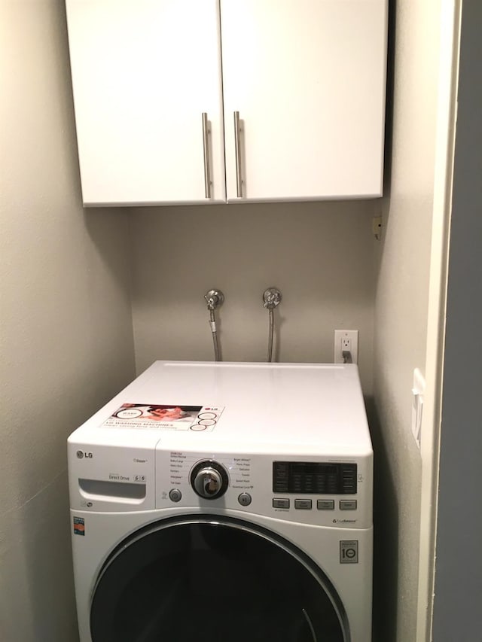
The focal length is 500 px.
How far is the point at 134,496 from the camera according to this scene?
1.01 meters

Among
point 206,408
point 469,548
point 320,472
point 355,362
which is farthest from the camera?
point 355,362

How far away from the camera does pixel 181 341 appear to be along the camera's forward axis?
169cm

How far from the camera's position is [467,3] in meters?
0.53

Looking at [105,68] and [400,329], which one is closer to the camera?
[400,329]

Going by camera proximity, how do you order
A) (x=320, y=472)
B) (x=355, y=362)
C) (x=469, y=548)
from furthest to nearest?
(x=355, y=362) > (x=320, y=472) > (x=469, y=548)

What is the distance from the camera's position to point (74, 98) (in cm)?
126

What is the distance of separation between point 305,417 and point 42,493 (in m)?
0.66

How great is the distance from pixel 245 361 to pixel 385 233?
0.64 meters

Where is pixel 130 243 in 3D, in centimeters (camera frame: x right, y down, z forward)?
(-37, -26, 167)

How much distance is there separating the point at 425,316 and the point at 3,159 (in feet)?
2.97

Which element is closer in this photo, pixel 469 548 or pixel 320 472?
pixel 469 548

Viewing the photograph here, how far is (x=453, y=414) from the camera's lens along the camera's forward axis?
604mm

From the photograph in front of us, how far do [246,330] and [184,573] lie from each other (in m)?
0.81

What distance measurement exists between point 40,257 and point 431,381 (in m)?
0.93

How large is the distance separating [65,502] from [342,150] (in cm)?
113

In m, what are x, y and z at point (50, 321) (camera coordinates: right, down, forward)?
(-0.47, 0.00, 1.22)

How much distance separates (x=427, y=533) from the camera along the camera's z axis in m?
0.65

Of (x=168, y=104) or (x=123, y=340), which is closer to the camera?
(x=168, y=104)

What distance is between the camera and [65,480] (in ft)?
4.27

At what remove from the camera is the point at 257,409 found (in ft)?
3.75

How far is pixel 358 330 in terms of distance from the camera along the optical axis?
62.1 inches

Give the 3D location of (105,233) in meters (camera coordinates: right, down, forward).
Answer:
(-0.41, -0.26, 1.50)
